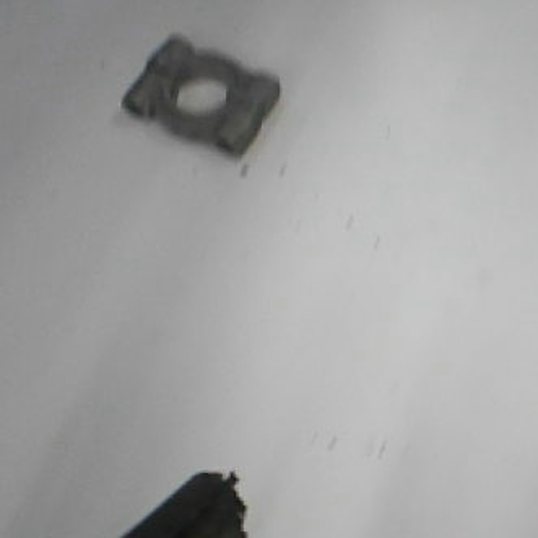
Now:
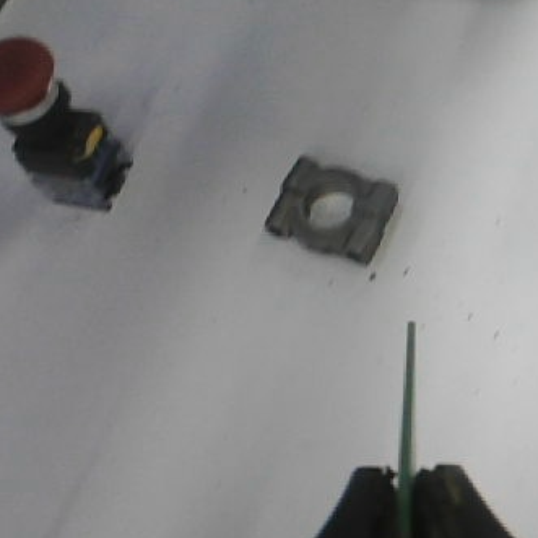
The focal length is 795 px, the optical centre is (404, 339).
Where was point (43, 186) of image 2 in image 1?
out of view
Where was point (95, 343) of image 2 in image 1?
out of view
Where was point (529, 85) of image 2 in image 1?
out of view
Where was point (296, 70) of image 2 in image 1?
out of view
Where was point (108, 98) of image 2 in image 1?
out of view
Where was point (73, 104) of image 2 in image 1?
out of view
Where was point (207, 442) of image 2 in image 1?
[32, 330]
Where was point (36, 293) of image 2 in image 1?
out of view
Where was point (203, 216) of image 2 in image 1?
[51, 84]
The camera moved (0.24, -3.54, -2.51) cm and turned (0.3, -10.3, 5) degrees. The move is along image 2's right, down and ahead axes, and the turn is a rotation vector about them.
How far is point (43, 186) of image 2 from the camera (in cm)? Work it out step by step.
Match in image 1: out of view, so can't triangulate
Depth ≈ 38.5 cm
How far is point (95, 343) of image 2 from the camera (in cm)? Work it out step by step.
Match in image 1: out of view, so can't triangulate
Depth ≈ 36.0 cm
